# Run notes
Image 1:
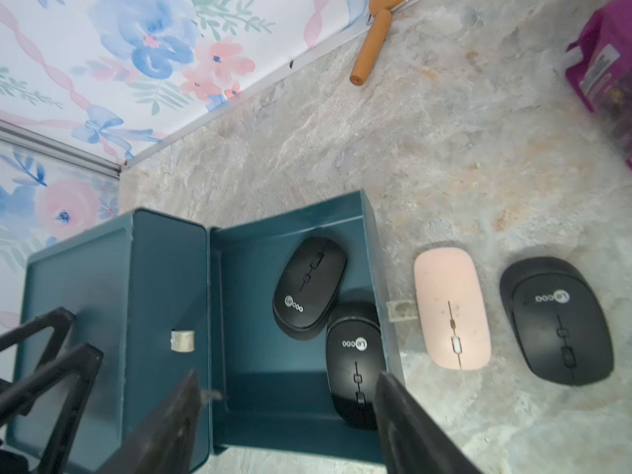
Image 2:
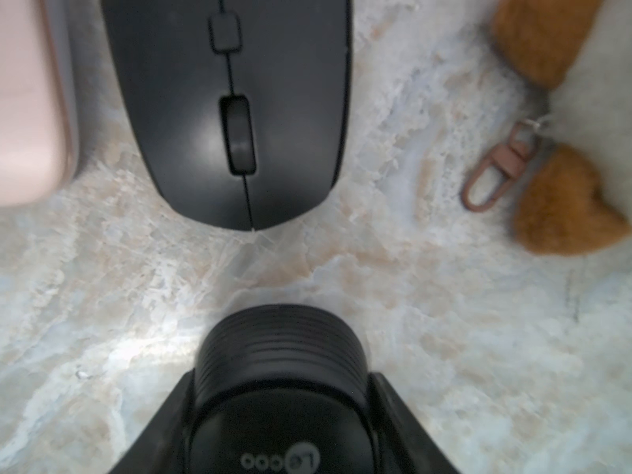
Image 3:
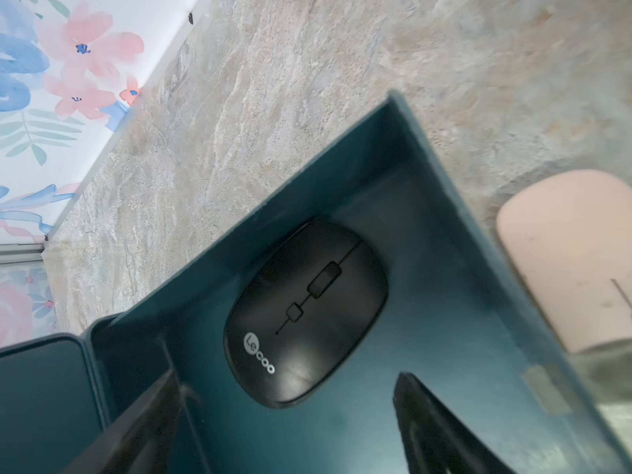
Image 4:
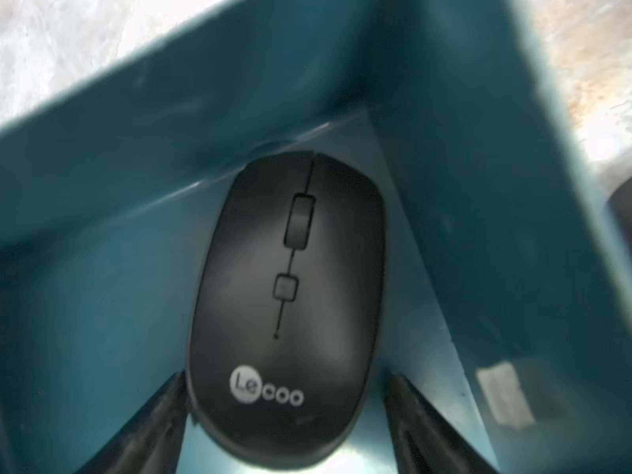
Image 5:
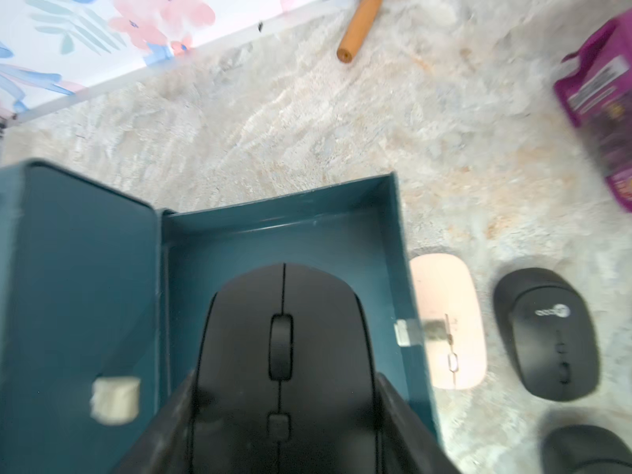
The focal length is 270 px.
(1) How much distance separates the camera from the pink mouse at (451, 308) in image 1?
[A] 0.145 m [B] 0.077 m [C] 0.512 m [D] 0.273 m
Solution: D
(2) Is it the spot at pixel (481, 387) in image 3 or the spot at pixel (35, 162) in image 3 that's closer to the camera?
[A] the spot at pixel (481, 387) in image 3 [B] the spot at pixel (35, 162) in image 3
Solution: A
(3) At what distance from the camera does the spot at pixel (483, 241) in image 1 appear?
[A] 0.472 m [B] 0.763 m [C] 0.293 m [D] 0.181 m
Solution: C
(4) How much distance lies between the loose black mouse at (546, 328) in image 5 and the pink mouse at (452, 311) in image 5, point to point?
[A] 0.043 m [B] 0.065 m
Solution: B
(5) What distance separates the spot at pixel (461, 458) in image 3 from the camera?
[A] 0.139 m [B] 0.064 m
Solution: B
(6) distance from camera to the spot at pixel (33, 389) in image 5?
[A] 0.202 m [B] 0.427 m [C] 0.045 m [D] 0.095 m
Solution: D
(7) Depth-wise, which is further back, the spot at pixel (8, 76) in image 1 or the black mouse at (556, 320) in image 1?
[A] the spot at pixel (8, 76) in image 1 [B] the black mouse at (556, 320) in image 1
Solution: A
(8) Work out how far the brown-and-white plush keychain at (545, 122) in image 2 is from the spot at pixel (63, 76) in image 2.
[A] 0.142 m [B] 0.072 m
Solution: A
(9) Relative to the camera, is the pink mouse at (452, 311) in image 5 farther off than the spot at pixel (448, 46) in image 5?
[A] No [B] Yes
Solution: A
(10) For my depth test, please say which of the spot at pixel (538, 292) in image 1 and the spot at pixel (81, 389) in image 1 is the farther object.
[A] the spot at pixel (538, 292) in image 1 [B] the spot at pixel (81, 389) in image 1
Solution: A
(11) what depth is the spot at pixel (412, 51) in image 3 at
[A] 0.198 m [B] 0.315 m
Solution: A
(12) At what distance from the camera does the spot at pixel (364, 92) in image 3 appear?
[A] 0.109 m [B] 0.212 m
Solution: B
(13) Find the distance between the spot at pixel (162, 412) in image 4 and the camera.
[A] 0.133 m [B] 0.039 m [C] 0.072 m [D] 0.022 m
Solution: C
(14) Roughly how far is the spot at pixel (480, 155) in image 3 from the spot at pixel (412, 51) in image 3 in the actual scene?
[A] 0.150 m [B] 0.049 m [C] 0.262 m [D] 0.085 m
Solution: D
